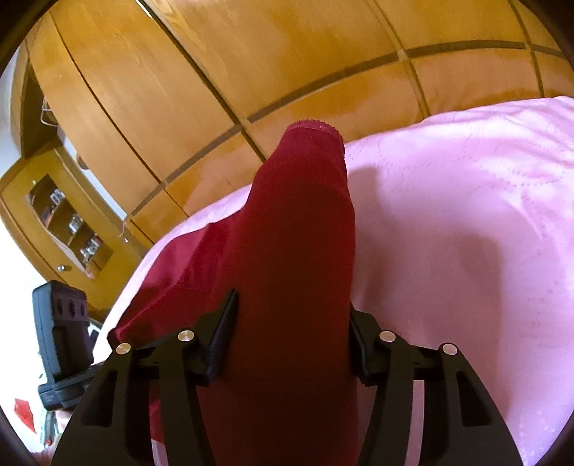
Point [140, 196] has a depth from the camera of 25.9 inches.
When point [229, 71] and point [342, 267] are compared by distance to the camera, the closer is point [342, 267].
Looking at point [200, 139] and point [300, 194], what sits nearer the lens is point [300, 194].
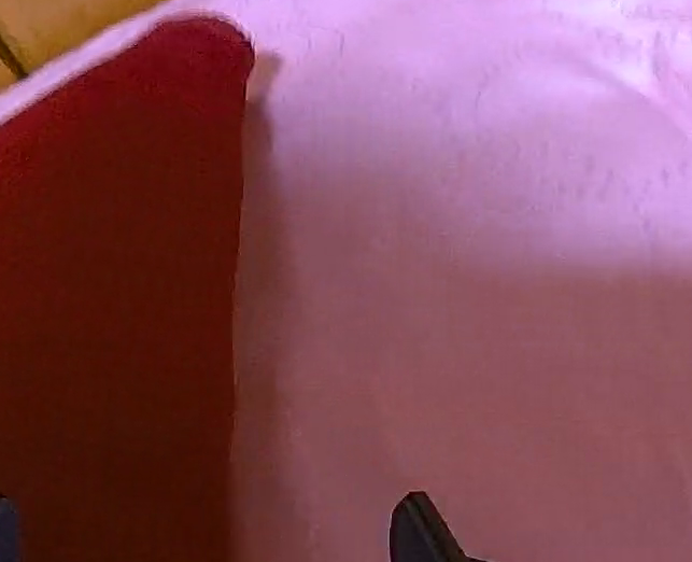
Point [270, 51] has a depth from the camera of 13.6 inches.
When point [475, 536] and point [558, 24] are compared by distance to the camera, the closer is point [475, 536].
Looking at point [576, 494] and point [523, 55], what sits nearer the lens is point [576, 494].
